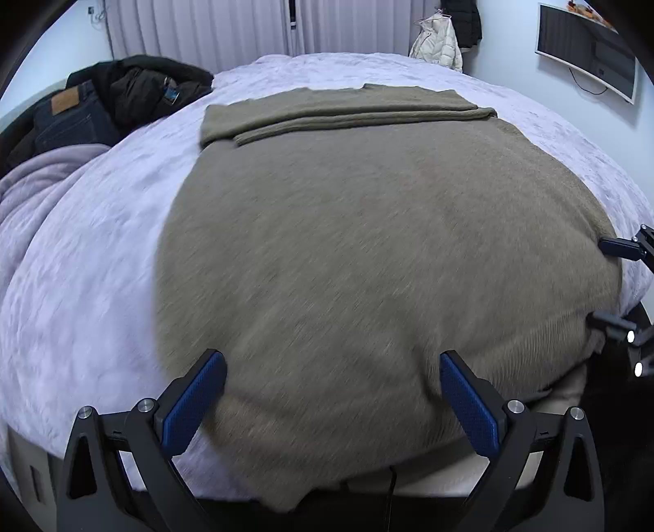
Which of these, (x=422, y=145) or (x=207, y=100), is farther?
(x=207, y=100)

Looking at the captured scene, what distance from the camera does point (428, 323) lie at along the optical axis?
10.1cm

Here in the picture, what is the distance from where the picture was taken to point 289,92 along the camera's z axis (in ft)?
1.18

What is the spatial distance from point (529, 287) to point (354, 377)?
0.11 metres

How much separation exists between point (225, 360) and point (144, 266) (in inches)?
3.43

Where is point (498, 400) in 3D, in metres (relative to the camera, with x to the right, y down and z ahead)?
(0.057, 0.040, 0.063)

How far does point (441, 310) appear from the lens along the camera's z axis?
0.339 ft

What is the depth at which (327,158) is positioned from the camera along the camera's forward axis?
179 millimetres

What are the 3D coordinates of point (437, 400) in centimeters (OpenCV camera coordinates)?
(4.5, 5.0, 8.9)

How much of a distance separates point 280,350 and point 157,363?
2.61 inches

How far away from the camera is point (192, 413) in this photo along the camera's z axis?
70 millimetres

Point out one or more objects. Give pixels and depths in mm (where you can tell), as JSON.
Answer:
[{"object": "lavender bedspread", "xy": [90, 295]}, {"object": "olive knit sweater", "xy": [368, 246], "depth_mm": 121}]

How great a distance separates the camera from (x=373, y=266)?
0.12 metres

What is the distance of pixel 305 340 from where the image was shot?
9.9cm

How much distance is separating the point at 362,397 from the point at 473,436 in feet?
0.15

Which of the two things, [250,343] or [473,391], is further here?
[250,343]

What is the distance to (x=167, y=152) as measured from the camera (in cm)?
25.2
